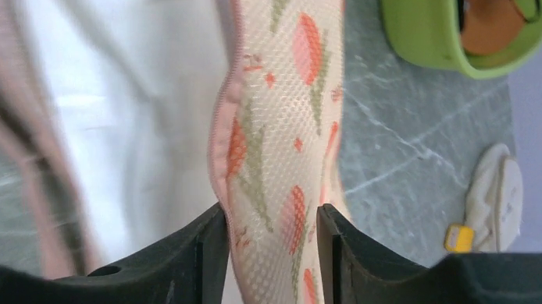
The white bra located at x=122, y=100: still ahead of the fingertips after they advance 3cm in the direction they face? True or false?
True
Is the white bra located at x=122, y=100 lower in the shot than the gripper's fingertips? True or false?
False
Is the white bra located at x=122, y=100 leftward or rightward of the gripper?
Left
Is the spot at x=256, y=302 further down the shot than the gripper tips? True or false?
True
